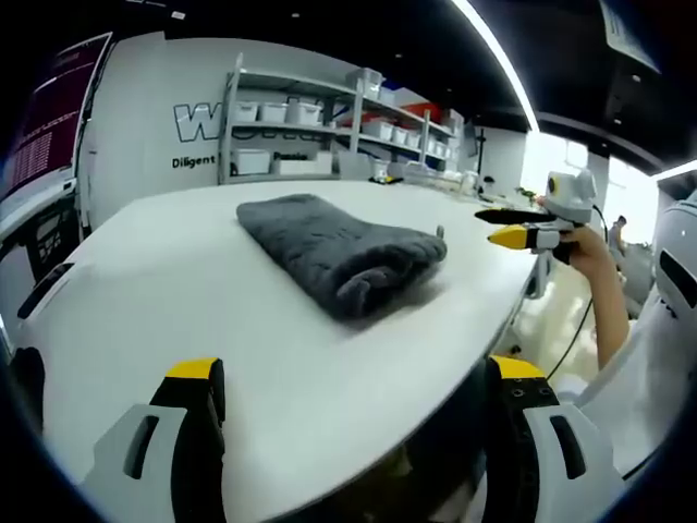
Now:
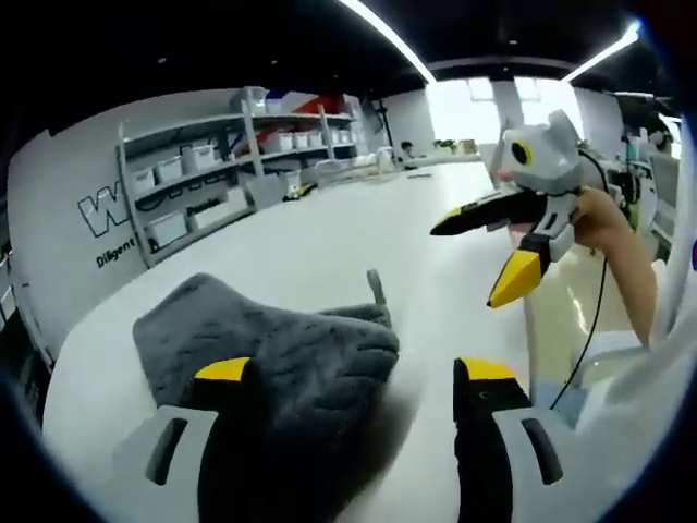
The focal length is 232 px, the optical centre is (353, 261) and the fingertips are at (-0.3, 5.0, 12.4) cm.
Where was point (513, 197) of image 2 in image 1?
[539, 214]
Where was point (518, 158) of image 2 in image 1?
[550, 189]
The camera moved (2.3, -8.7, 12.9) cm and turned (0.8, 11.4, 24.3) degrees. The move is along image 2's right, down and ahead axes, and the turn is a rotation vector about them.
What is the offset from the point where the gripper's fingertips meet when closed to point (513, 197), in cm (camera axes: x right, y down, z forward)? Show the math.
Same point in image 1: (539, 214)
Lens distortion: too large to triangulate
Depth by eye ≈ 19.9 cm
Right of the camera ≈ 17.2 cm
Down from the camera ≈ -6.9 cm
From the fingertips = (right, down, depth) - fingertips = (17.2, -6.9, 19.9) - (-0.3, 5.0, 12.4) = (17.5, -11.9, 7.5) cm
Between the fingers? no
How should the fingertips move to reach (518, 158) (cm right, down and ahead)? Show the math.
Same point in image 1: (550, 189)
Lens distortion: too large to triangulate
Depth by eye ≈ 16.1 cm
Right of the camera ≈ 15.6 cm
Down from the camera ≈ -9.7 cm
From the fingertips = (right, down, depth) - fingertips = (15.6, -9.7, 16.1) - (-0.3, 5.0, 12.4) = (15.9, -14.7, 3.7) cm
Between the fingers? no
